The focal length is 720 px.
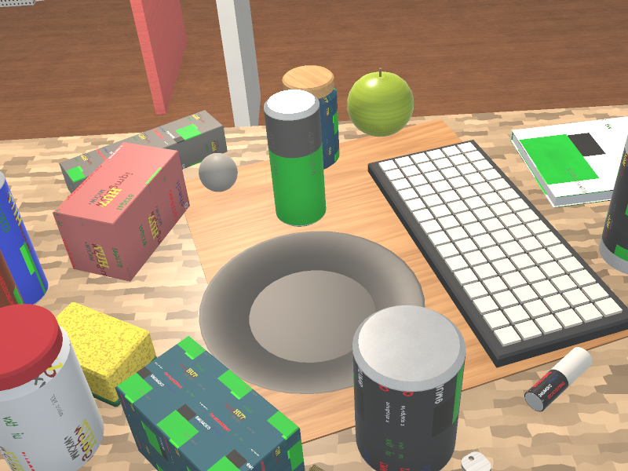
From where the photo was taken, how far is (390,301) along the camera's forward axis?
2.093 ft

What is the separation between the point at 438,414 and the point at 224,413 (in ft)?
0.460

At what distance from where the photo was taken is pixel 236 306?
0.645m

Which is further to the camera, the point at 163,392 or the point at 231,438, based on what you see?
the point at 163,392

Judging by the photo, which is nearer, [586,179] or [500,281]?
[500,281]

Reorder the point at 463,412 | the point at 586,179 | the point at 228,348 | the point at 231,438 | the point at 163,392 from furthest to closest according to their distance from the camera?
the point at 586,179 → the point at 228,348 → the point at 463,412 → the point at 163,392 → the point at 231,438

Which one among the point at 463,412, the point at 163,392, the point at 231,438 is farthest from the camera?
the point at 463,412

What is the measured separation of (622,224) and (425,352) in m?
0.285

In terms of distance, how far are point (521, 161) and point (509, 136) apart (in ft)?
0.176

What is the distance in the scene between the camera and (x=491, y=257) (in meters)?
0.663

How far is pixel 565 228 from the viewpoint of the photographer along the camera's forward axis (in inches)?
28.28

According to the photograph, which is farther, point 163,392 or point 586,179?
point 586,179

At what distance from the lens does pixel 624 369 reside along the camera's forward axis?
0.580 m

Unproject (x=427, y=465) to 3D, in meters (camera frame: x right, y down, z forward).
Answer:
(0.079, 0.161, 0.499)

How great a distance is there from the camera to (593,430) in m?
0.538

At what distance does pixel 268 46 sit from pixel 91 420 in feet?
6.950

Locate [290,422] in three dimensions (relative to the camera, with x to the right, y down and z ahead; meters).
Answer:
(-0.016, 0.122, 0.466)

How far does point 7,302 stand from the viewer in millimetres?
560

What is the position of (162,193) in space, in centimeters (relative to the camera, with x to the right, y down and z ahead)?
(-15.2, -4.2, 71.8)

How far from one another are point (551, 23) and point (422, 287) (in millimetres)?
2133

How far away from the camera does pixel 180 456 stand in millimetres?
458

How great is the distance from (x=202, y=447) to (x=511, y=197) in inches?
16.73

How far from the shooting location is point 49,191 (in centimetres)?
82.1
